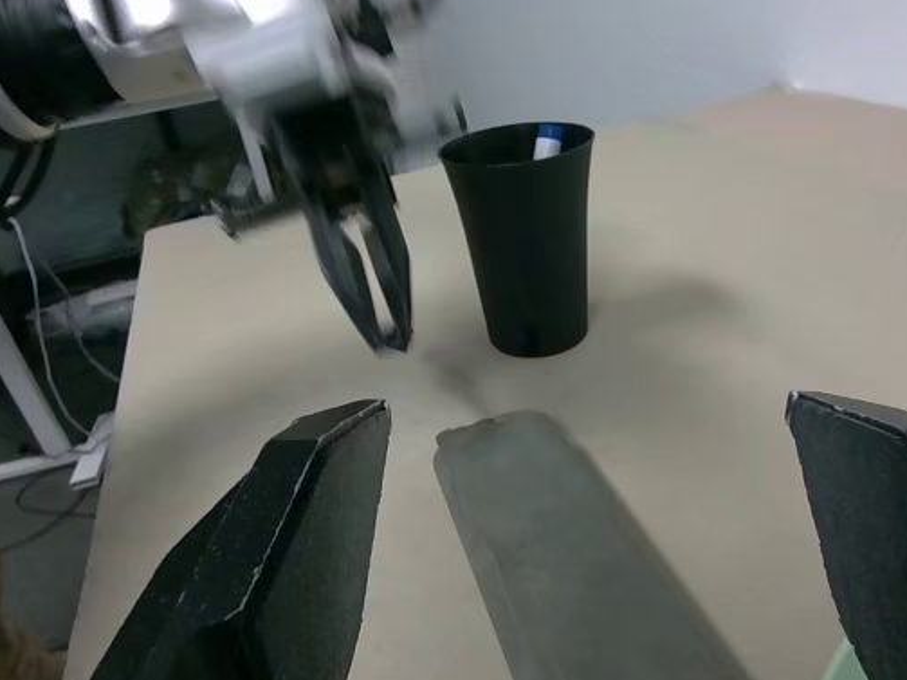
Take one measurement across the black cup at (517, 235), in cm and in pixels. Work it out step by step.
Physical size ≈ 13.3 cm
Edges: (517, 125), (517, 356)
Apparent size = 356 − 125 = 231 px
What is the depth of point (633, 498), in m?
0.29
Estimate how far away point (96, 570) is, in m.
0.30
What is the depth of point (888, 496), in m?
0.08
